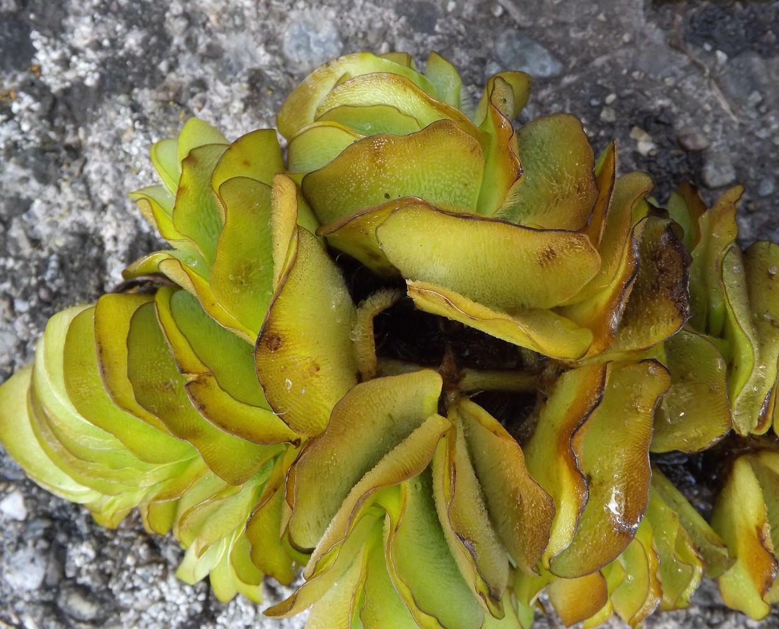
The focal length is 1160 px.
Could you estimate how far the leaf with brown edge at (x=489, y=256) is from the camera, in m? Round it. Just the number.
0.12
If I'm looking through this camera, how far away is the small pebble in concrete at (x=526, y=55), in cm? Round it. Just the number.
16
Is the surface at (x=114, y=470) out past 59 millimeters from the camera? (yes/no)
yes
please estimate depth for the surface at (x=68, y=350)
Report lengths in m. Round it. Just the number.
0.14
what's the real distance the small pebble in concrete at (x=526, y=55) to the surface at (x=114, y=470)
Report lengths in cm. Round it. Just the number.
8
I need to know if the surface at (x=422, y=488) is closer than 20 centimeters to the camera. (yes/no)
yes
